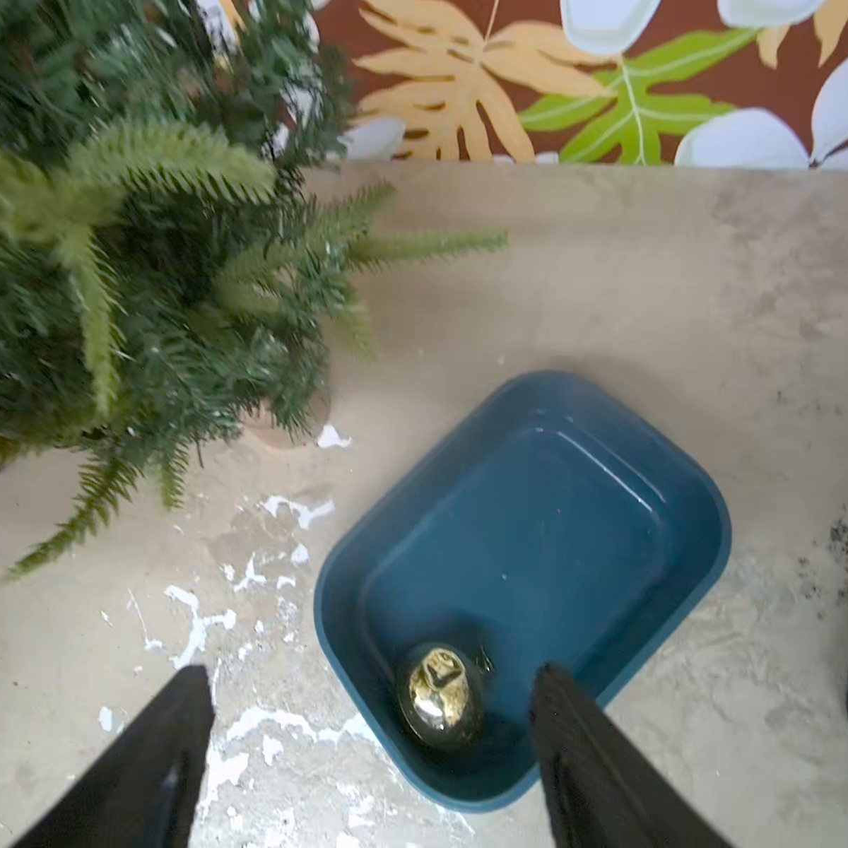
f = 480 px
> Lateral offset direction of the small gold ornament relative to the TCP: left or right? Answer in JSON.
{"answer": "right"}
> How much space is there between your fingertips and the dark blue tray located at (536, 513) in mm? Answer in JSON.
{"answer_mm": 295}
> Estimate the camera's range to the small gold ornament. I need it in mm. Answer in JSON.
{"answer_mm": 285}
